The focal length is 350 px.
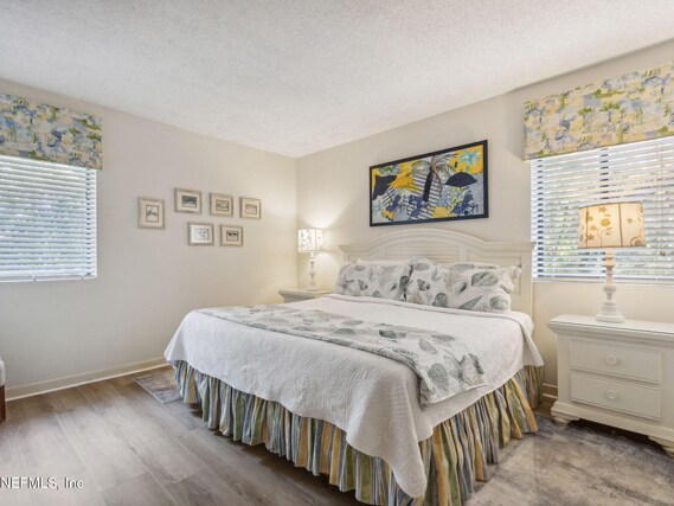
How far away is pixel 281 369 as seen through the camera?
1.81 meters

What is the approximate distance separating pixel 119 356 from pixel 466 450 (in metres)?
3.13

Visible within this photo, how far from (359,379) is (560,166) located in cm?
241

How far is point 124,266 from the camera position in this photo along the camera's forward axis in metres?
3.33

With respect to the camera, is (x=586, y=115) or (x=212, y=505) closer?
(x=212, y=505)

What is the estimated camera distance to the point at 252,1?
1892mm

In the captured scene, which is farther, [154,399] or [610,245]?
[154,399]

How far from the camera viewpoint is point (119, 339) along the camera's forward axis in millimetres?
3296

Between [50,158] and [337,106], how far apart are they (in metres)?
2.46

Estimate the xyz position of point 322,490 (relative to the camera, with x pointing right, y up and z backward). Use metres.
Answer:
(-0.07, -1.12, -1.67)

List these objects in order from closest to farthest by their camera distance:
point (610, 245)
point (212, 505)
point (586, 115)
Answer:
point (212, 505)
point (610, 245)
point (586, 115)

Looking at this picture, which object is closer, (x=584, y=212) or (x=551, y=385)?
(x=584, y=212)

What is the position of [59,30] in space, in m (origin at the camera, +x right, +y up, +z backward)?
(-1.66, 1.33, -2.09)

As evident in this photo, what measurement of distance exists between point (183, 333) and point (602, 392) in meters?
2.80

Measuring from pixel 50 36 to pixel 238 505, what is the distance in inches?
112

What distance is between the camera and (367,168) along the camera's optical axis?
160 inches

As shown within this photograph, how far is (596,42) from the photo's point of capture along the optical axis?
7.54 feet

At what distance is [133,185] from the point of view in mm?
3383

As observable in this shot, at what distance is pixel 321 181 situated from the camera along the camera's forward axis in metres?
4.58

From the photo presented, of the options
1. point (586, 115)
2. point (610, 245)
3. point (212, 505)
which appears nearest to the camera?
point (212, 505)

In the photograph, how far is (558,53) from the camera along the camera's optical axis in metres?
2.43

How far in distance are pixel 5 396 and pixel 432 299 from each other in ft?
10.7

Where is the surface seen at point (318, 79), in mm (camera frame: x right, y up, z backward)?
(-150, 1347, -2748)
